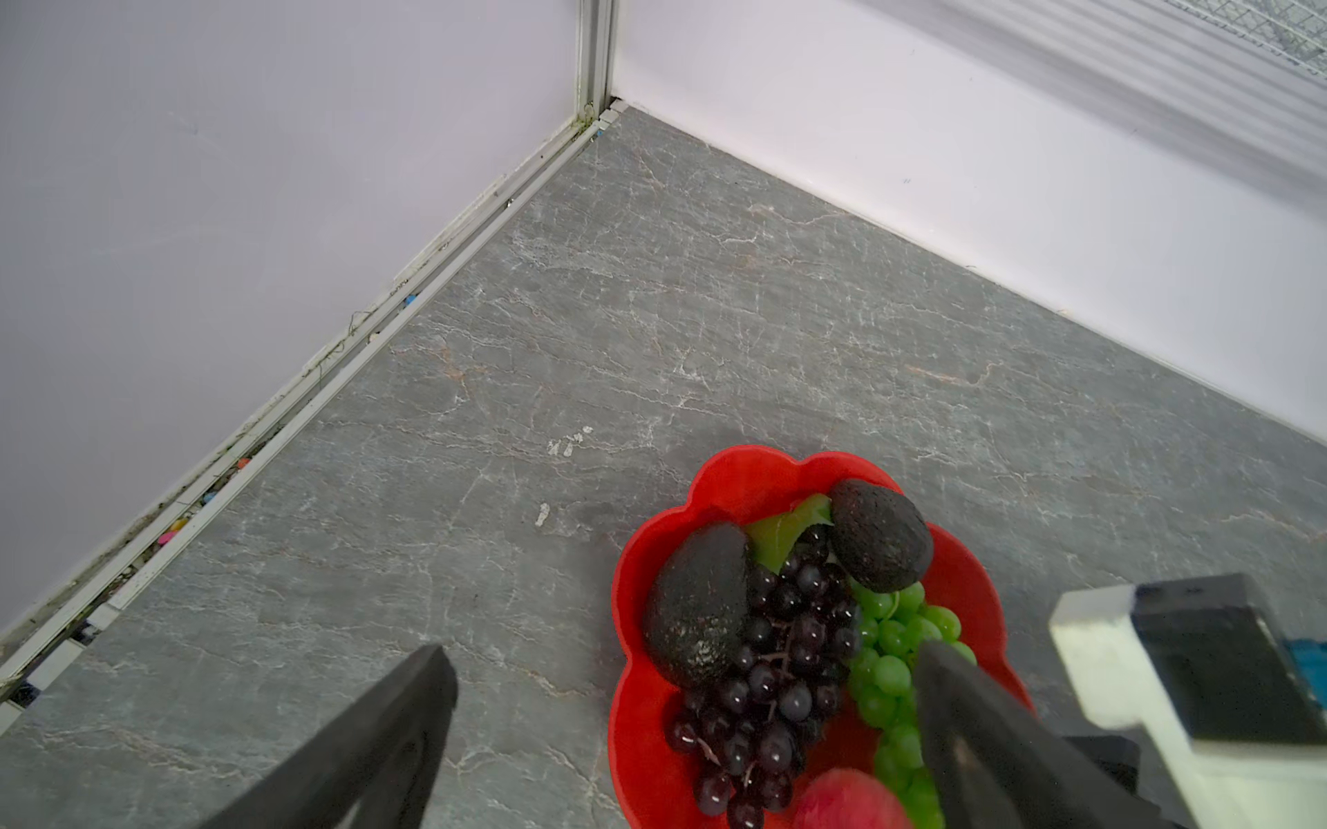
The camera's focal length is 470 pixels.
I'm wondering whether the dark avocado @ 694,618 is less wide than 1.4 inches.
no

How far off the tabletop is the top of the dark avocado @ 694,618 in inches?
2.9

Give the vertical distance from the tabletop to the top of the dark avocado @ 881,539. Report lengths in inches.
3.9

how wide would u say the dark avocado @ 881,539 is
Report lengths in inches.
2.0

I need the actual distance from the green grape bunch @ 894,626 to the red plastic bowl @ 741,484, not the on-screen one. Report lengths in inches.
4.7

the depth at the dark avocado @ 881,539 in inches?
10.0

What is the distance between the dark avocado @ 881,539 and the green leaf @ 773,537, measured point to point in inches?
2.4

